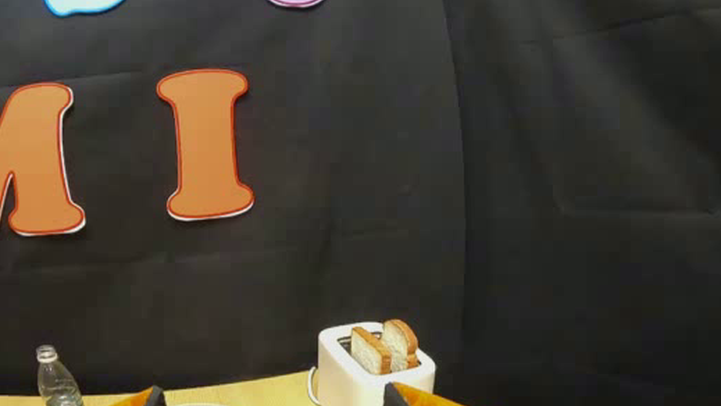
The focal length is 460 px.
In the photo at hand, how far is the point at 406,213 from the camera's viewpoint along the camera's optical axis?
941 mm

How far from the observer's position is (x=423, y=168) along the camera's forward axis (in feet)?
3.108

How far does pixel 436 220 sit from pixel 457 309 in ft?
0.834

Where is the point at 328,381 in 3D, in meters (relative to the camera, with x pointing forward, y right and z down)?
(0.631, -0.038, 0.309)

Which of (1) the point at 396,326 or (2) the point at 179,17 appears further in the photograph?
(2) the point at 179,17

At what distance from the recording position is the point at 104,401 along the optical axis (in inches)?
26.29

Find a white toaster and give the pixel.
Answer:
(367, 380)

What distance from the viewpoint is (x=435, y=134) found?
95.3 centimetres

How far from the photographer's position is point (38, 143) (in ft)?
2.065

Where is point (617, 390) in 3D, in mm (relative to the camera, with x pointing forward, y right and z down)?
(664, 503, 385)

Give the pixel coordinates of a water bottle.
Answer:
(57,387)

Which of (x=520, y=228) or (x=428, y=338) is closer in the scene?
(x=520, y=228)

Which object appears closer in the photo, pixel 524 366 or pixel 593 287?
pixel 593 287

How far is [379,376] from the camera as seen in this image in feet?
1.758

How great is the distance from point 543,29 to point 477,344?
770 millimetres

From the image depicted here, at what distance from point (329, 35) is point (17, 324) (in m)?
0.915

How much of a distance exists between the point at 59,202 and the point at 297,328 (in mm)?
549

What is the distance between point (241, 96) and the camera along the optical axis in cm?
78.3

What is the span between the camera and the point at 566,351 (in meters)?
0.770
